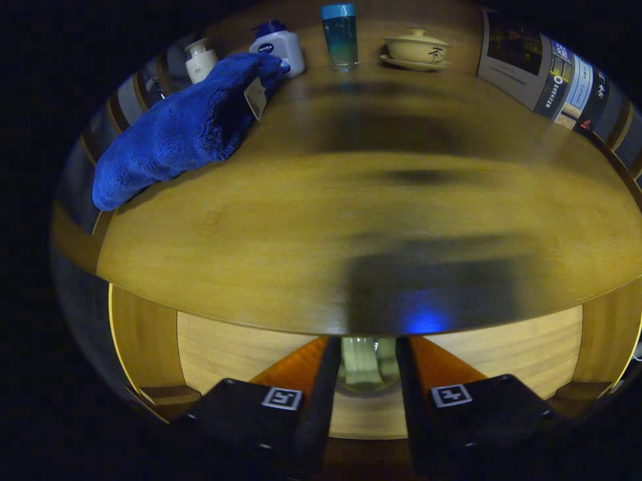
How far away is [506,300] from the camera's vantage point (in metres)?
0.057

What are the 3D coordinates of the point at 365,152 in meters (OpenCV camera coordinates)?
(0.021, -0.052, 0.103)

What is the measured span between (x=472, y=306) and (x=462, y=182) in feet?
0.212

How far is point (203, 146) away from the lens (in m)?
0.092

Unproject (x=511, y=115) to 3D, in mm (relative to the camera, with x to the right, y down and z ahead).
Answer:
(151, -130, 100)

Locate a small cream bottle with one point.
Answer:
[200,60]

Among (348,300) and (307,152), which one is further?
(307,152)

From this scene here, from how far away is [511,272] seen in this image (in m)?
0.060

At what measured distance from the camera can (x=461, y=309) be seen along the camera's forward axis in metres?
0.061

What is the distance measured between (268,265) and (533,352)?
260 mm

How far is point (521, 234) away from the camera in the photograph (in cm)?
6.4

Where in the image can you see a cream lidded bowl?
(417, 47)

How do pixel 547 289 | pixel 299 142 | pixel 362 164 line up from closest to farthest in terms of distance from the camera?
pixel 547 289 < pixel 362 164 < pixel 299 142

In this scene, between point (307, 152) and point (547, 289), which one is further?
point (307, 152)

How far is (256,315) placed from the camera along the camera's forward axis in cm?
8.0

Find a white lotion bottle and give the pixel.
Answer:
(279,47)

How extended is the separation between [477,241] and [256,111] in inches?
6.58

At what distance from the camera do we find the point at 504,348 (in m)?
0.127

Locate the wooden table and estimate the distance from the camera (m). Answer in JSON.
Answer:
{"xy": [362, 220], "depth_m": 0.086}

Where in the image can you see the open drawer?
(235, 347)

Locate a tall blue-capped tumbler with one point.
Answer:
(340,37)

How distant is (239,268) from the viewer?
91 mm

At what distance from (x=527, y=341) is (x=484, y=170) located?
20.4cm
